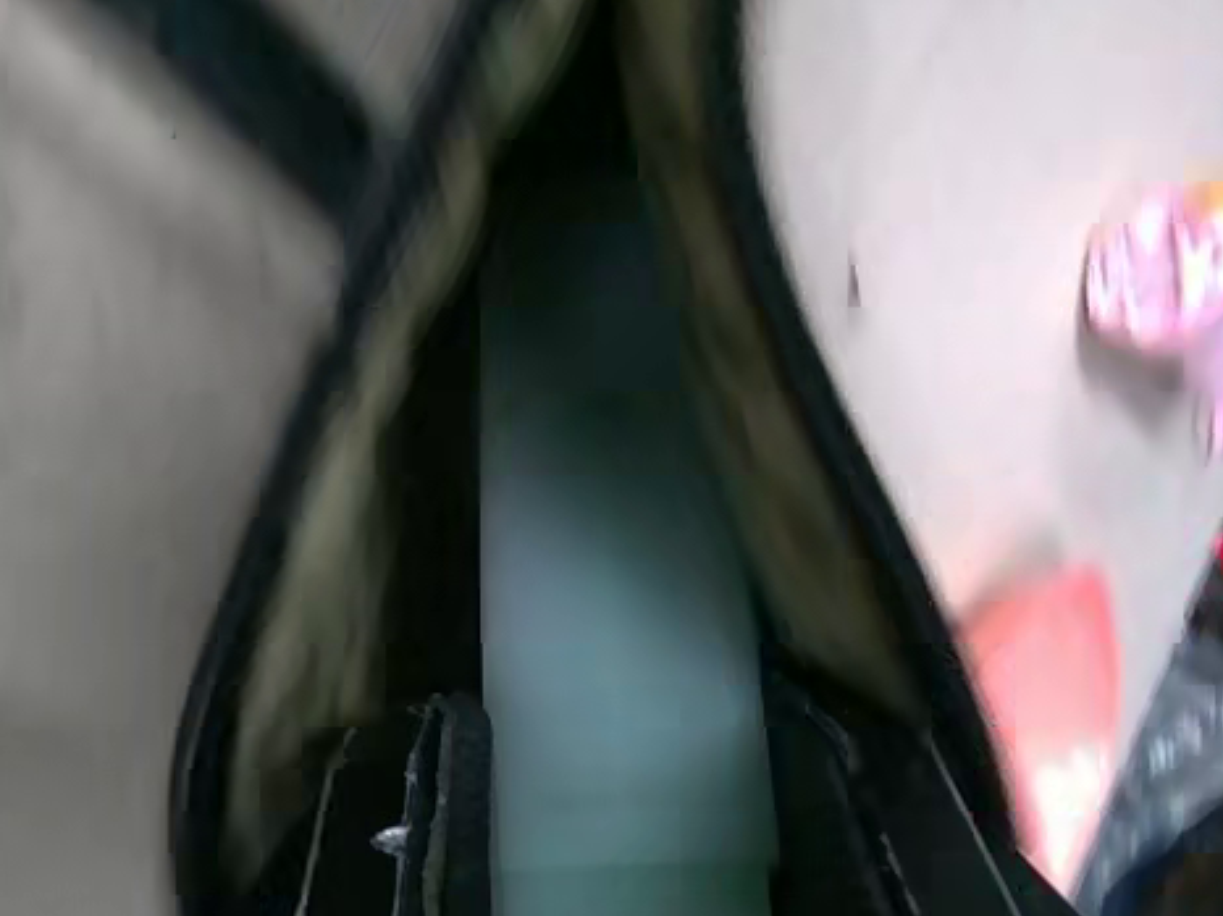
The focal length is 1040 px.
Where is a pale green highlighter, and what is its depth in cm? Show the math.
Position in the image: (618, 730)
Opposite edges: (482, 569), (741, 550)
Size in pixels = √((741 - 482)² + (569 - 550)²) = 260 px
Real size ≈ 2.3 cm
Distance from the camera = focal length · real size / size in pixels = 1040 · 2.3 / 260 = 9.2 cm
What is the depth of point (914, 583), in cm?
8.0
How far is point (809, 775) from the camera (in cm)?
7.7
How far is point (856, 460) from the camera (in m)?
0.081
